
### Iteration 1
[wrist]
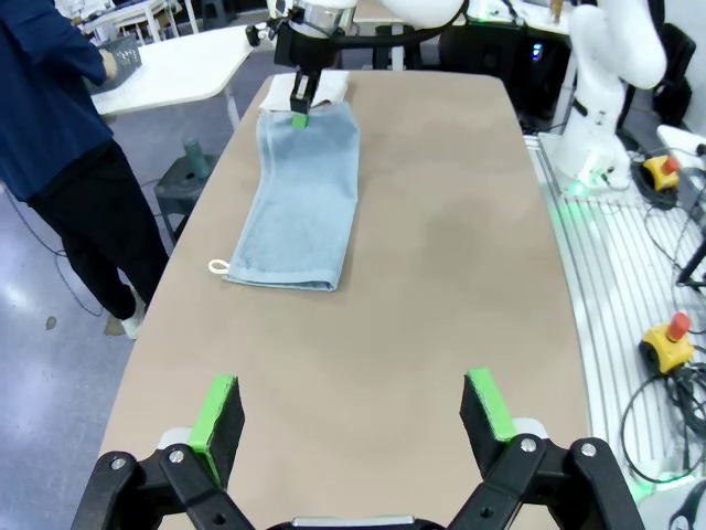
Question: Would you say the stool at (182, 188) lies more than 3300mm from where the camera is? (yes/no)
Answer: no

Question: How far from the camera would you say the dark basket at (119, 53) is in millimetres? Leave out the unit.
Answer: 1050

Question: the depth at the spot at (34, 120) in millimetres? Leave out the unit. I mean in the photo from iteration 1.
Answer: 606


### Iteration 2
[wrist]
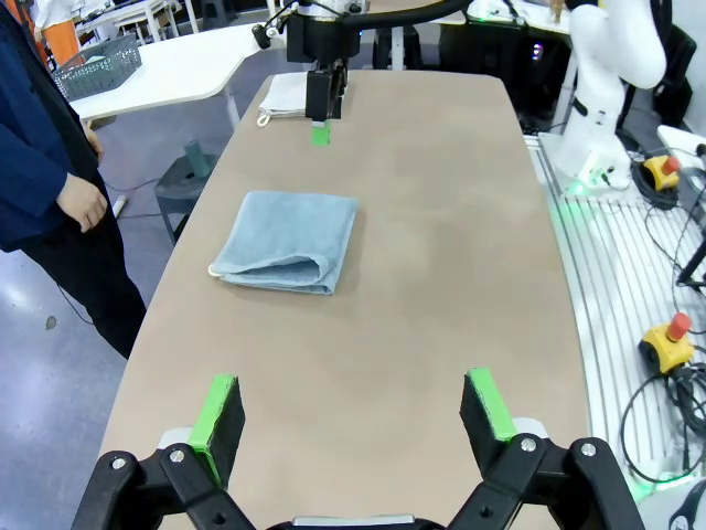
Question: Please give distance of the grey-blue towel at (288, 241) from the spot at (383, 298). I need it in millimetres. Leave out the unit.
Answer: 172

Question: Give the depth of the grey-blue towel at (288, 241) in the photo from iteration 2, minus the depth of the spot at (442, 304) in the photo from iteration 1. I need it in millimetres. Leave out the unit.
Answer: 79

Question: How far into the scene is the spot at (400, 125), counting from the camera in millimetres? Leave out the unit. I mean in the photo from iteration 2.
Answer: 758

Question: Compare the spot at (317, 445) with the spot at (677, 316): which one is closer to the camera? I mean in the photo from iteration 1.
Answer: spot at (317, 445)

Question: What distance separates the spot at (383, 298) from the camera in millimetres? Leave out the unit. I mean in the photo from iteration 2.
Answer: 523

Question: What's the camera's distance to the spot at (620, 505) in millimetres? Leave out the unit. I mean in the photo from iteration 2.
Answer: 63

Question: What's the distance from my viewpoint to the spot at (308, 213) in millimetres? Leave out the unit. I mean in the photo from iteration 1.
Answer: 623

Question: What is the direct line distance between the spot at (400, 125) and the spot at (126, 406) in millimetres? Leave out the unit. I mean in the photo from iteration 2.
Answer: 686

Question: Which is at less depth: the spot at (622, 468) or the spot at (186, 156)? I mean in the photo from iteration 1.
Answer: spot at (622, 468)

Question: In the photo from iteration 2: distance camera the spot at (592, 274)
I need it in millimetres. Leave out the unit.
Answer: 682

